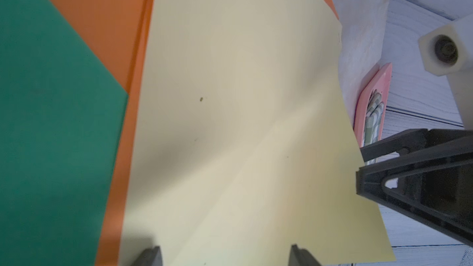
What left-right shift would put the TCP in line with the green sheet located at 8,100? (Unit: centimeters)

4.7 cm left

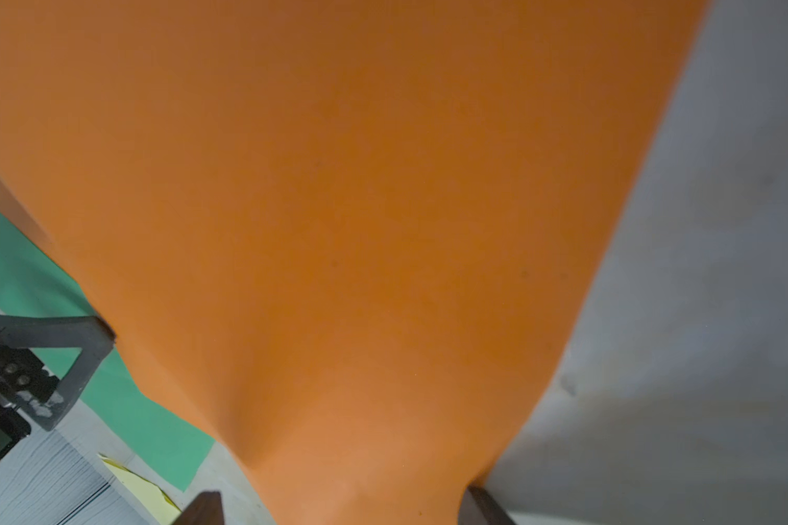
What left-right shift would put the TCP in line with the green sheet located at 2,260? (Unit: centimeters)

22.0 cm left

